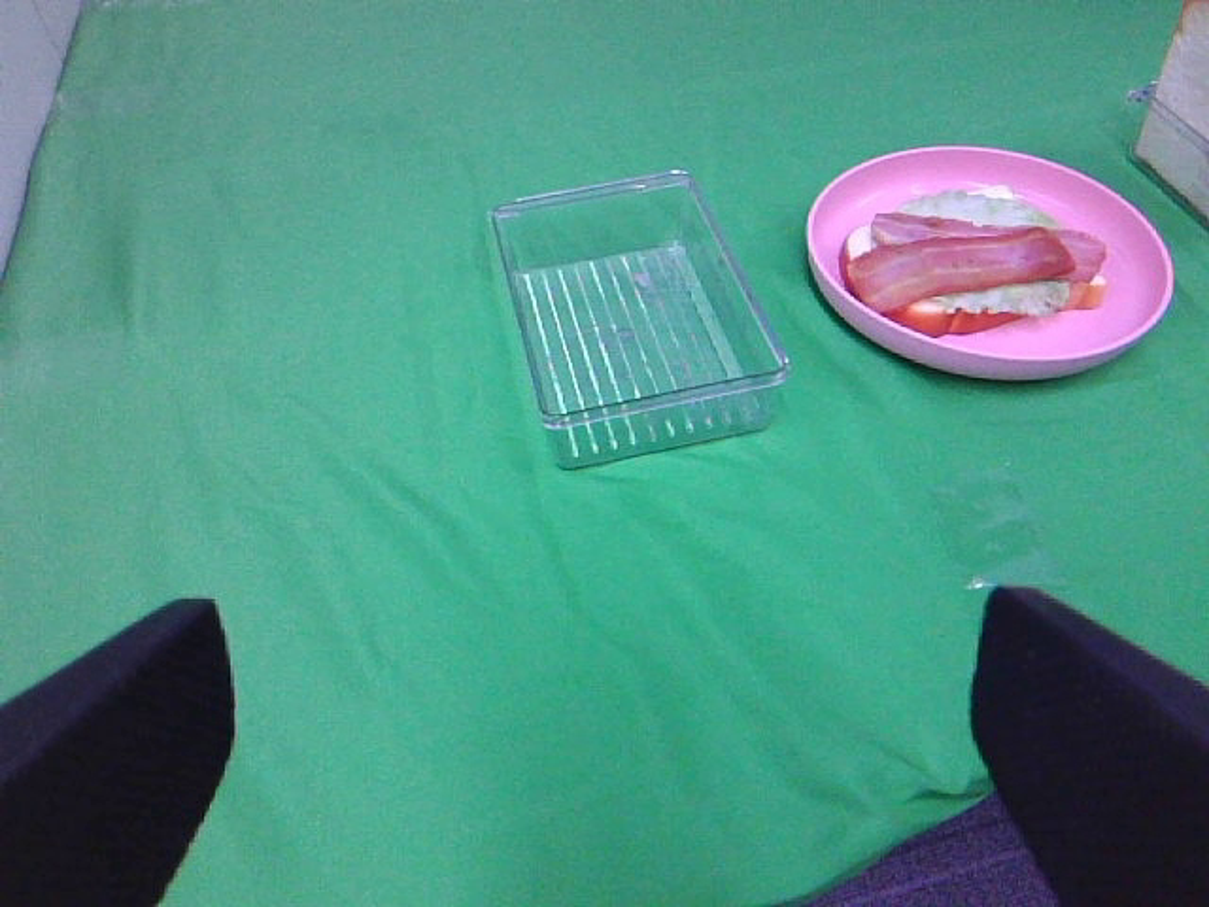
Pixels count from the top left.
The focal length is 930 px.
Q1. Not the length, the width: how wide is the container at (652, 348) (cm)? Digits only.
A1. 13.7

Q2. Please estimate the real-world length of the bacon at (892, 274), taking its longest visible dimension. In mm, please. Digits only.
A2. 126

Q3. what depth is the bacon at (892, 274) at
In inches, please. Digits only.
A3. 22.1

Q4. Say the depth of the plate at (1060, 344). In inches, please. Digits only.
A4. 21.4

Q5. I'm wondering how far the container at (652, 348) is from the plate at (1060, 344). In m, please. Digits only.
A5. 0.235

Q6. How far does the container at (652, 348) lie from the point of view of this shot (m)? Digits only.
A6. 0.562

